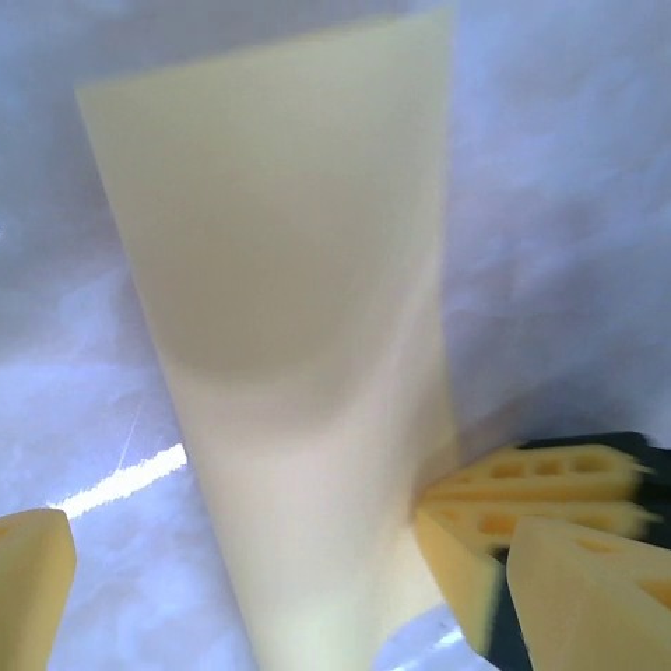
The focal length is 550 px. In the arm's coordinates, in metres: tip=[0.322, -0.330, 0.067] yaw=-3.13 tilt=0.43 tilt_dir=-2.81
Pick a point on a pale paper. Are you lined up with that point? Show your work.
Pale paper: pixel (274, 181)
Spot straight below the gripper: (208, 411)
Error right in the picture ≈ 0.018 m
Error up in the picture ≈ 0.056 m
Picture right, in the arm's axes = (cos(yaw), sin(yaw)) = (cos(-3.13), sin(-3.13)) = (-1.000, -0.012)
Picture up, in the arm's axes = (-sin(yaw), cos(yaw)) = (0.012, -1.000)
Move = error right × picture right + error up × picture up = 0.018 × (-1.000, -0.012) + 0.056 × (0.012, -1.000) = (-0.017, -0.056) m
New position = tip + move = (0.322, -0.330) + (-0.017, -0.056) = (0.305, -0.386) m
Distance to move = √((-0.017)² + (-0.056)²) = 0.059 m
Lined up (within 0.02 m)? 0.059 ≥ 0.02, so no
